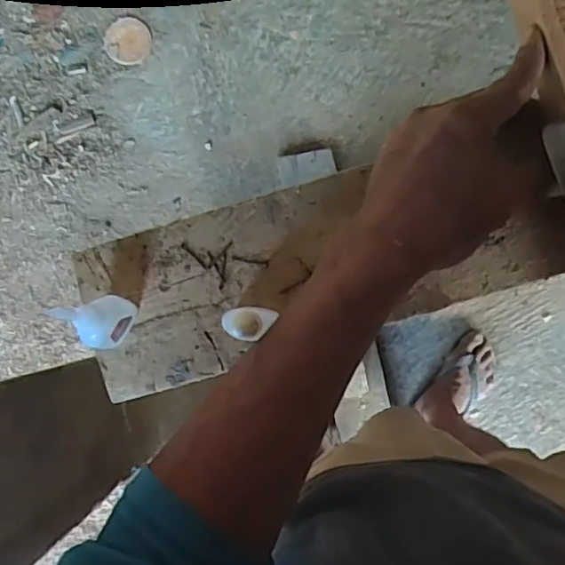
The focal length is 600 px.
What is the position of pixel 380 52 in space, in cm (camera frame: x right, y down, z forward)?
(20.5, -47.9, 125.5)

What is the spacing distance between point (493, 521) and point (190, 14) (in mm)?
1195

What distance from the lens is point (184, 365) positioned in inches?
15.85

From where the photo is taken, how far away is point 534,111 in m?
0.388

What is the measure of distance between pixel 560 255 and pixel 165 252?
259mm

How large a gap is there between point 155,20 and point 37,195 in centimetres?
45.2

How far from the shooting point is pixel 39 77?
50.15 inches

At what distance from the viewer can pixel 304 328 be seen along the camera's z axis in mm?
315

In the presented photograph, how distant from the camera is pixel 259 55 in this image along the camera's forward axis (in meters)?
1.270

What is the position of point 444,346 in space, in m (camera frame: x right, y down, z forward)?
(0.332, 0.132, 1.231)

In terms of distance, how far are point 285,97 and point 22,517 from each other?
3.438 feet

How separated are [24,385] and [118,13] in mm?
1092

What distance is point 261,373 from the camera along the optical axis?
0.307 meters

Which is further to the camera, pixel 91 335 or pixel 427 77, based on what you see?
pixel 427 77

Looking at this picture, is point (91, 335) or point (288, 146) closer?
point (91, 335)

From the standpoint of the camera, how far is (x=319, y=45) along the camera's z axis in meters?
1.266

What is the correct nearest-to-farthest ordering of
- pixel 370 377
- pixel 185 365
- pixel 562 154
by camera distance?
pixel 562 154, pixel 185 365, pixel 370 377

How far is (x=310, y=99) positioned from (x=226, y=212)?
3.017ft

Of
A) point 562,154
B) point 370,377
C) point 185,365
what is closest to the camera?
point 562,154

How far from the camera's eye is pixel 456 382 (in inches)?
45.90

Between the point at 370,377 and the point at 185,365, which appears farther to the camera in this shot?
the point at 370,377

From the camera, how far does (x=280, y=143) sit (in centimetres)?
125.7

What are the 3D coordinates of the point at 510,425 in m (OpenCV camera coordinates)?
(0.460, 0.288, 1.215)
